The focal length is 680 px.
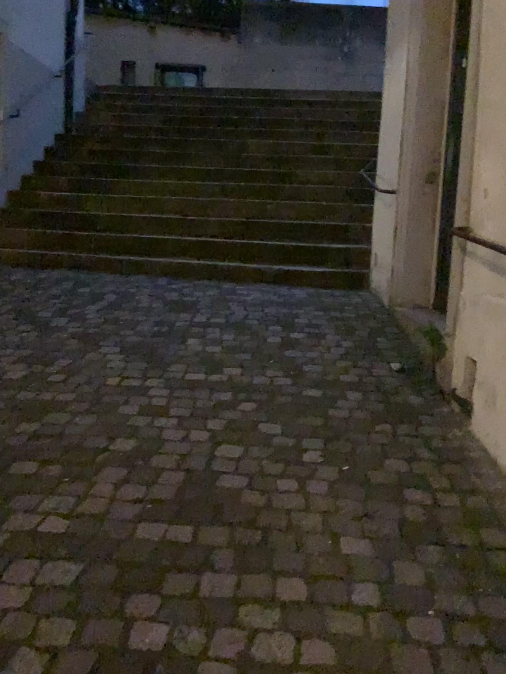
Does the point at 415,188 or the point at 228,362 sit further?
the point at 415,188

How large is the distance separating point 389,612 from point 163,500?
790 mm

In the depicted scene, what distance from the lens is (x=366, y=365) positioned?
3.45 meters

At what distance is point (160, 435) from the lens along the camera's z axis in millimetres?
2617

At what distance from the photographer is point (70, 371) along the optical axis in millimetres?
3230

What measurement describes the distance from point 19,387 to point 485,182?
7.05 ft

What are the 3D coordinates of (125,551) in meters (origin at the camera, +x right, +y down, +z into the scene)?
(-0.35, 0.59, 1.91)

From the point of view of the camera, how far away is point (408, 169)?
4.10 metres

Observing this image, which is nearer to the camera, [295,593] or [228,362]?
[295,593]

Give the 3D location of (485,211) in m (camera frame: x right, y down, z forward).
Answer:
(0.92, -0.50, 2.66)

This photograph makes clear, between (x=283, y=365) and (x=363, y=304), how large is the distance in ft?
4.20

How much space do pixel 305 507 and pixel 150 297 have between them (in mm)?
2665

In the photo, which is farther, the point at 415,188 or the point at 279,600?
the point at 415,188

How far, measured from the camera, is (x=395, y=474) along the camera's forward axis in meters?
2.40

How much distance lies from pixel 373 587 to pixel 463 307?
148 cm

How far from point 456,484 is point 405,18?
3.01 m

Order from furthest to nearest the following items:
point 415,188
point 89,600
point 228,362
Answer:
point 415,188 → point 228,362 → point 89,600

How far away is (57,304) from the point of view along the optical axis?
432 centimetres

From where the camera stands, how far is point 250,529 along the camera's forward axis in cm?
203

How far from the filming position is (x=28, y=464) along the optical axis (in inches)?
92.9

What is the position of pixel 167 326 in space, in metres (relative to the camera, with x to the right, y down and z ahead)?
(-0.50, -0.06, 3.95)

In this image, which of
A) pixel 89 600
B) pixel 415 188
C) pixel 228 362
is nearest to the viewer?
pixel 89 600

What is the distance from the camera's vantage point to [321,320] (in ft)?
13.6
